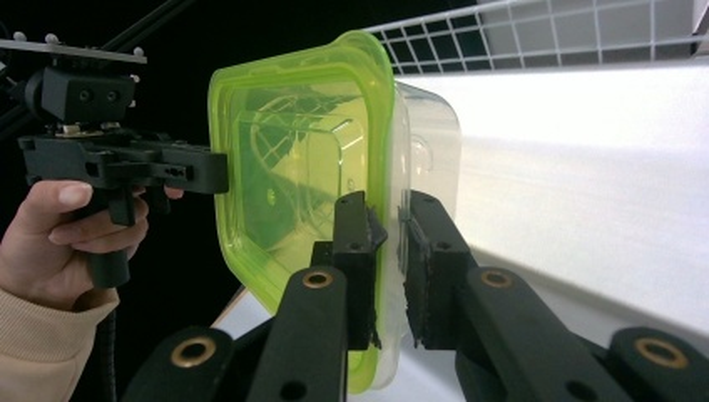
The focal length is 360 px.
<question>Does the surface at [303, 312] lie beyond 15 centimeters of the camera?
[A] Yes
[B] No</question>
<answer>[B]</answer>
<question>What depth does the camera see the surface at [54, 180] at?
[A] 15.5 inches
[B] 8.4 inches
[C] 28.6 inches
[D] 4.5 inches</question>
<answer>[B]</answer>
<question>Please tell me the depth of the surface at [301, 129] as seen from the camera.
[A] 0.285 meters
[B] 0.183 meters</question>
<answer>[B]</answer>
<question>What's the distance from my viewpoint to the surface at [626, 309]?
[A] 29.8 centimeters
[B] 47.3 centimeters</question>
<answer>[A]</answer>
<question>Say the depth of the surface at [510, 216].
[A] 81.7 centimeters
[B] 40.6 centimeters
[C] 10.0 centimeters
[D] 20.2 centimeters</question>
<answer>[B]</answer>
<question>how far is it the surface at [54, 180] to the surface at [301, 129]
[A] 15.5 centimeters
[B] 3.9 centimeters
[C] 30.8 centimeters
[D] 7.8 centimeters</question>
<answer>[A]</answer>
